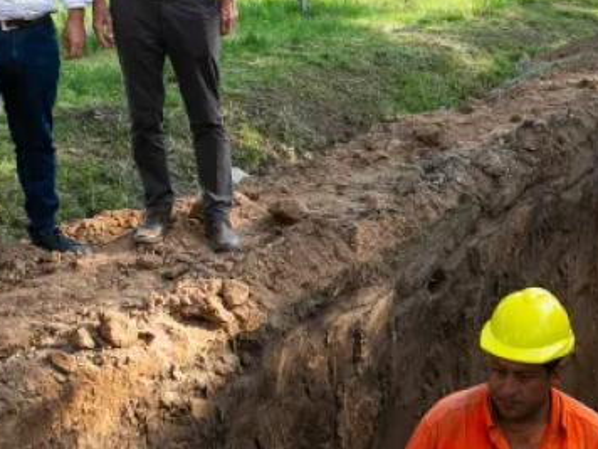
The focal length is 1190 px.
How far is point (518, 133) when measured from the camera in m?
6.83

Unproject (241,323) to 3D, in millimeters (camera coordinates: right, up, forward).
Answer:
(-216, -368, 4512)

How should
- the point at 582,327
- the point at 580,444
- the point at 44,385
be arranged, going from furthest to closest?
the point at 582,327 > the point at 44,385 > the point at 580,444

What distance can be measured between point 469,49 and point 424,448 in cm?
823

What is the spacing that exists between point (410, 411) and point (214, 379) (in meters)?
1.48

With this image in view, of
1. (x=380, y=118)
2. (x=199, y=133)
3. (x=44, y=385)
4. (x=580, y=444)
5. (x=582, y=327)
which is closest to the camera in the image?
(x=580, y=444)

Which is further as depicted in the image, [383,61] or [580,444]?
[383,61]

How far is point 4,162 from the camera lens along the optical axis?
6.65 metres

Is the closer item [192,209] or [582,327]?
[192,209]

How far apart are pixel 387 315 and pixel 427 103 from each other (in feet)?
14.9

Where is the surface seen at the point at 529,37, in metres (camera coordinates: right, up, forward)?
(2.39, 1.93, 12.08)

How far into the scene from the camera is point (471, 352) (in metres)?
6.10

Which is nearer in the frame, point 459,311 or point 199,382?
point 199,382

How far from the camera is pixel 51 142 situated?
5018 mm

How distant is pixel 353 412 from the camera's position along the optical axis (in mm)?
5101

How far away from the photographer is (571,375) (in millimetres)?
6993

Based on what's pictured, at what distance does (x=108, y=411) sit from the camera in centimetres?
395

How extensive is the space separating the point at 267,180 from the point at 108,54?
3.83 meters

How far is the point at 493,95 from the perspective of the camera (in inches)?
333

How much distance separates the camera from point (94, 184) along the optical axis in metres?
6.67

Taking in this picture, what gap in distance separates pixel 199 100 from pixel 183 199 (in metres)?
0.83

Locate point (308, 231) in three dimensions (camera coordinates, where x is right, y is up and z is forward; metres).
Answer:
(0.04, -0.03, 5.23)

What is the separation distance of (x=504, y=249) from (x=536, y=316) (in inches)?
127
